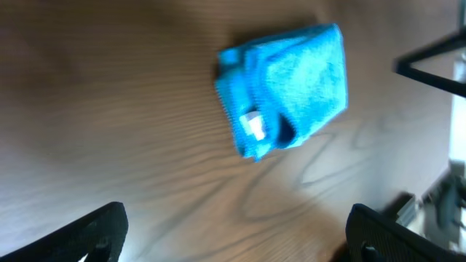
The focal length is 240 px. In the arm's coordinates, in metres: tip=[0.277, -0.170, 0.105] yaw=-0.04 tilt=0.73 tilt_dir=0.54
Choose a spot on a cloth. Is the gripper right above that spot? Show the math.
Cloth: pixel (280, 81)
Spot straight below the gripper: (147, 165)
Offset right in the image ≈ 0.101 m
Offset up in the image ≈ 0.068 m
Image right, in the arm's axes = (cos(yaw), sin(yaw)) = (cos(-0.04), sin(-0.04)) = (0.999, -0.040)
Image up, in the arm's axes = (-sin(yaw), cos(yaw)) = (0.040, 0.999)
Move = offset right × image right + offset up × image up = 0.101 × (0.999, -0.040) + 0.068 × (0.040, 0.999) = (0.104, 0.064) m
New position = tip + move = (0.277, -0.170) + (0.104, 0.064) = (0.381, -0.106) m
Distance to move = √(0.104² + 0.064²) = 0.122 m
Lined up (within 0.02 m)? 0.122 ≥ 0.02, so no
